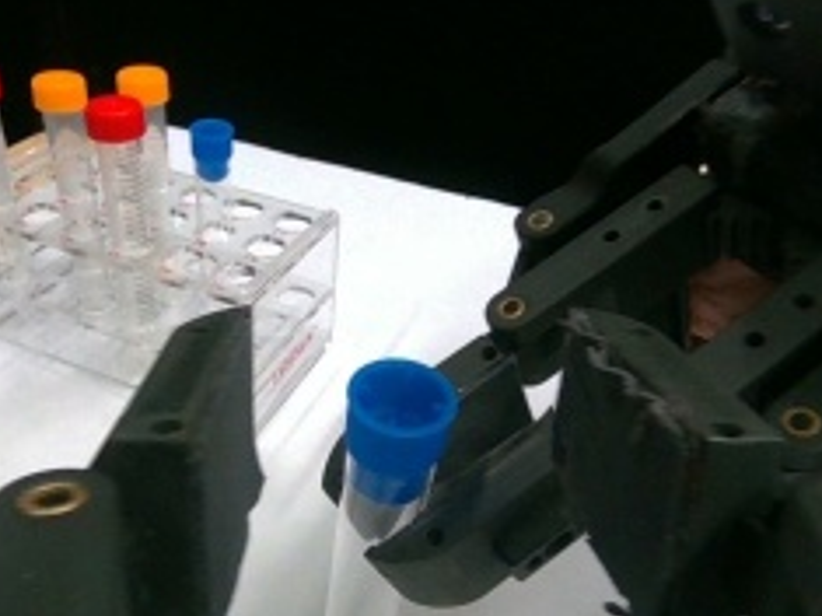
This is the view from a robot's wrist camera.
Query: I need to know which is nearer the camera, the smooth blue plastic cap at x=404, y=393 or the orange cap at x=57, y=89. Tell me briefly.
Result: Should be the smooth blue plastic cap.
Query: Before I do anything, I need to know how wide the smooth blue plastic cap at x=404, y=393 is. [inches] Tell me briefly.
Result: My estimate is 0.6in.
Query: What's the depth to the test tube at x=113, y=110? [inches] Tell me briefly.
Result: The test tube at x=113, y=110 sits about 10.7in away.
